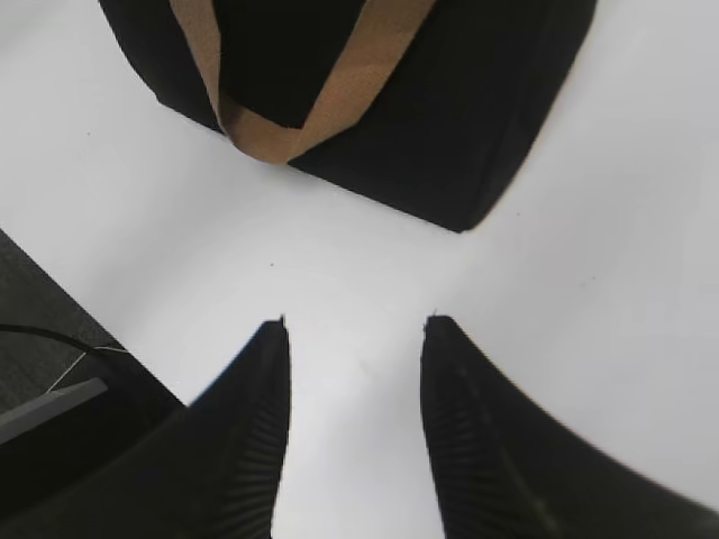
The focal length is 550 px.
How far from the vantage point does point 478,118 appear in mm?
270

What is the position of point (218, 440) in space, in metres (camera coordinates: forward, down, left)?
(0.074, 0.026, 0.019)

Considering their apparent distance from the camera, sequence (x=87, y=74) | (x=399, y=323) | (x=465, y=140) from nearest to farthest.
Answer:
(x=465, y=140), (x=399, y=323), (x=87, y=74)

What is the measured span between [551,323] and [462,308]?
0.052m

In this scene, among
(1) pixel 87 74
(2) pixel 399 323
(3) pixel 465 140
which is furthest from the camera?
(1) pixel 87 74

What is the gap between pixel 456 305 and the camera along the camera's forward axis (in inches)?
13.27

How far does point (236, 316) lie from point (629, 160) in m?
0.267

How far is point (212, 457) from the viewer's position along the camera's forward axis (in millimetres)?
70

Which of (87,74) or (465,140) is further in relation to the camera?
(87,74)

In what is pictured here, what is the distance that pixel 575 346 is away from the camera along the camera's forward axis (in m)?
0.324

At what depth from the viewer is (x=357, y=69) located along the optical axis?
0.821 feet

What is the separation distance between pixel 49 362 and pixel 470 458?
4.549ft

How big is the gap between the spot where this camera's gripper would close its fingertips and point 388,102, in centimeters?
17.5

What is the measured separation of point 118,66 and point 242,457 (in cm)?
40.3

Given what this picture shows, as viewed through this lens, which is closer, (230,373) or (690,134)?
(230,373)

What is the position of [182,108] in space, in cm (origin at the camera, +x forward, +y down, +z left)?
(38.2, -9.7, 12.4)

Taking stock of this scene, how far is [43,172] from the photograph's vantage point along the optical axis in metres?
0.391

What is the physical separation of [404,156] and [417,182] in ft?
0.073

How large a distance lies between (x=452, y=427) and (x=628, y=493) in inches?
1.37

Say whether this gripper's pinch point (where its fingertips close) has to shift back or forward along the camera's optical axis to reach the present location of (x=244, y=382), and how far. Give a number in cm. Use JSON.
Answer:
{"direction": "back", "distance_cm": 3.1}

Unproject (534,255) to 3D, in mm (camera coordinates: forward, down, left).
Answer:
(340, 4, -106)

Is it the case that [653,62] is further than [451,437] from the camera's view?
Yes

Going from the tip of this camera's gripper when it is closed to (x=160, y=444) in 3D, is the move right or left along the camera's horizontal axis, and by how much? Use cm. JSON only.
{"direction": "left", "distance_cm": 2.6}

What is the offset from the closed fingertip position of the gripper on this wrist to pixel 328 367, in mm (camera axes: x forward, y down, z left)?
(214, 47, 19)

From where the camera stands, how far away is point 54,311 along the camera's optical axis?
1276mm

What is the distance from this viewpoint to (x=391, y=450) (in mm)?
320

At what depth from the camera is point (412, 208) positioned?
1.125ft
